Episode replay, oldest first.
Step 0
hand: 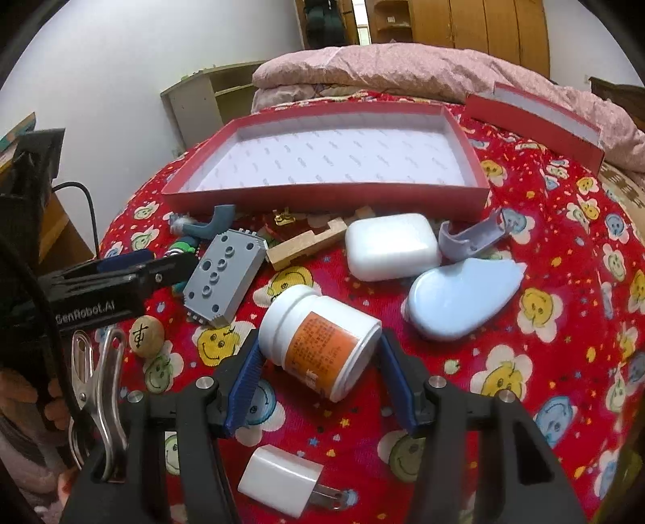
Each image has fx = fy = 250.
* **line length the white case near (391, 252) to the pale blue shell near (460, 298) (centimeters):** 4.5
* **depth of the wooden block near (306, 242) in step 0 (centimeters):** 15.4
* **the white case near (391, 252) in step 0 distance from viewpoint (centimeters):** 12.9
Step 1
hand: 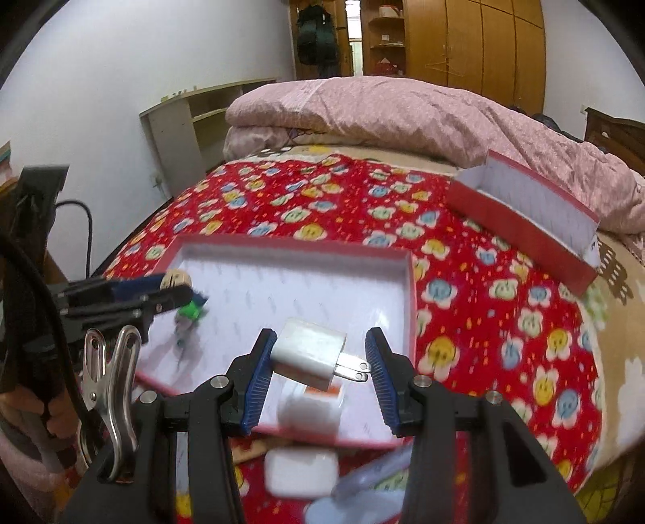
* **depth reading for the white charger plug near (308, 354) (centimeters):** 10.0
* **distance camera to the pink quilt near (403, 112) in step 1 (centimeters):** 54.8
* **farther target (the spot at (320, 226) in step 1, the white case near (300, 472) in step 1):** spot at (320, 226) in step 1
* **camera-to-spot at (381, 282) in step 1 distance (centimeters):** 24.6
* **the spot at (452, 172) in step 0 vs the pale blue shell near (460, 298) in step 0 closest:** pale blue shell near (460, 298) in step 0
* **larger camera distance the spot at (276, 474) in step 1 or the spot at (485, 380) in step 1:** spot at (485, 380) in step 1
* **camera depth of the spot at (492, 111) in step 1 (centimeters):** 49.0
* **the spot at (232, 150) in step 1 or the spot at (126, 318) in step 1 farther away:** spot at (232, 150) in step 1
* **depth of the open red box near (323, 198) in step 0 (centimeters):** 16.4
